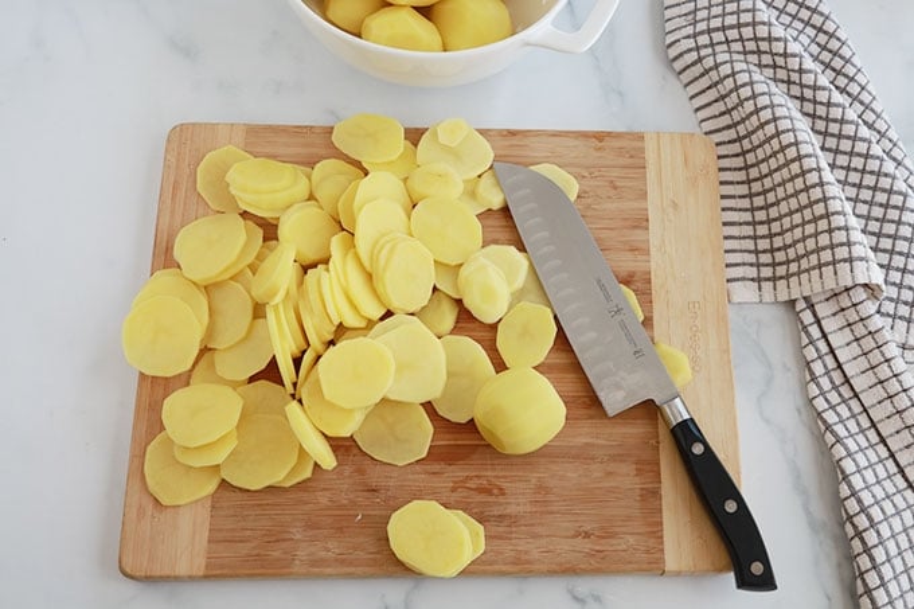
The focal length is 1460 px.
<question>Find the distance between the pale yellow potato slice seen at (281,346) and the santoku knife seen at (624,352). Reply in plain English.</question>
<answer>Approximately 20.3 centimeters.</answer>
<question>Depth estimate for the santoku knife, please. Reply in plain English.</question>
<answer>86.7 centimeters, roughly.</answer>
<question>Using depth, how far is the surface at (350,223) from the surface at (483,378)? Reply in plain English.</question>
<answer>12.4 centimeters or so.</answer>
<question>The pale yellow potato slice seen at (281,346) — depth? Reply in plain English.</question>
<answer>It's about 84.3 centimeters away.</answer>
